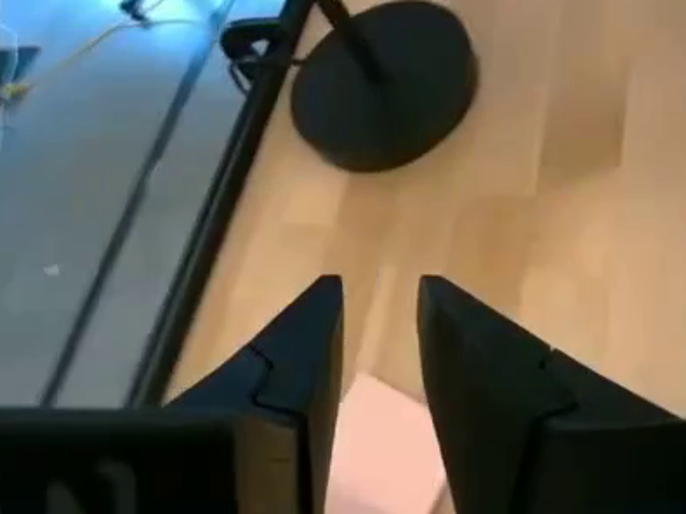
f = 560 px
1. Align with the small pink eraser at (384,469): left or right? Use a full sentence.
Relative to the end effector, the small pink eraser at (384,469) falls on the right.
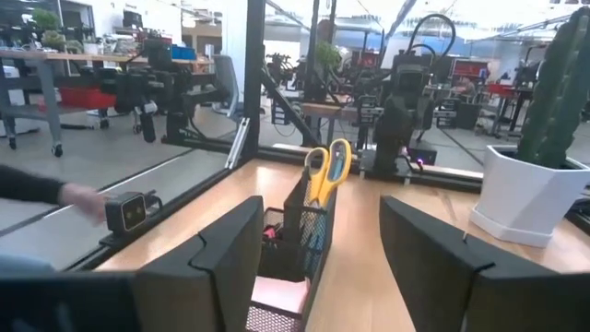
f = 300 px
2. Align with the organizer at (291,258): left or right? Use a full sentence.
Relative to the end effector, the organizer at (291,258) falls on the left.
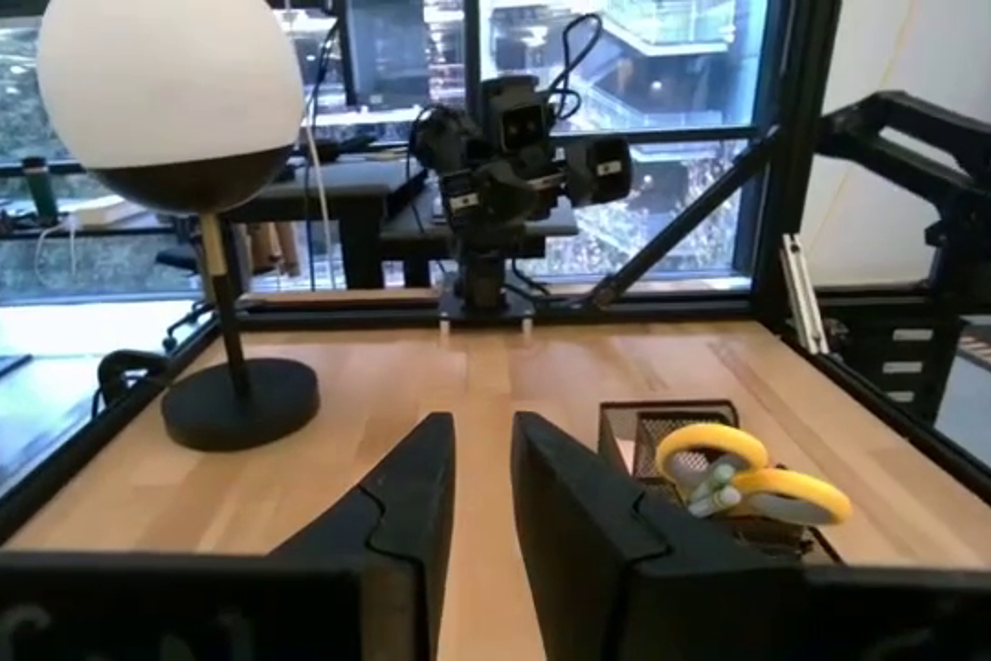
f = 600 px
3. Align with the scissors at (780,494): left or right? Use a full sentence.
Relative to the end effector, the scissors at (780,494) falls on the right.
